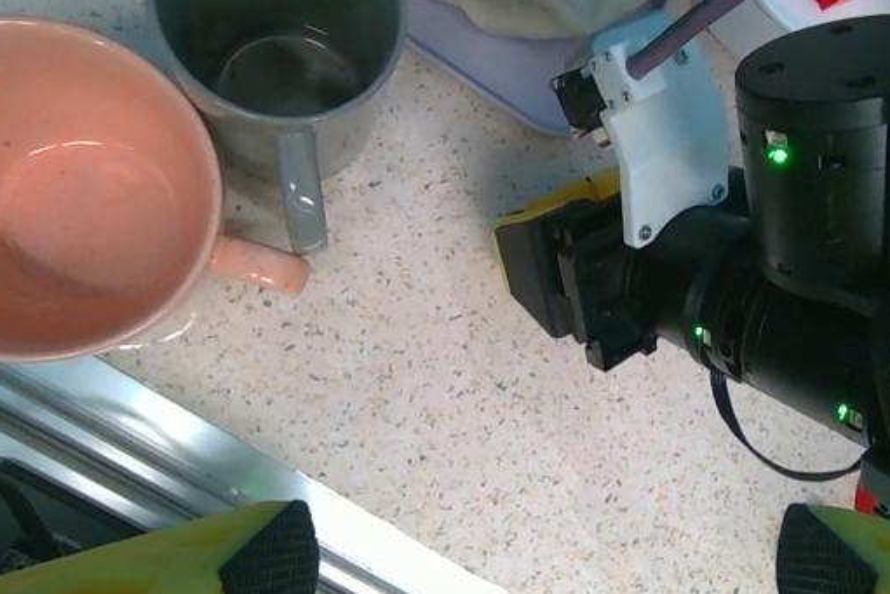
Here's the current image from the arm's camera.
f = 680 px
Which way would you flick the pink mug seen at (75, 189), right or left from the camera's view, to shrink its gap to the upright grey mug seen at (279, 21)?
Right

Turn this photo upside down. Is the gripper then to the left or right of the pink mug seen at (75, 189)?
Left

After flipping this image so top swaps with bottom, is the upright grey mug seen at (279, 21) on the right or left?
Left

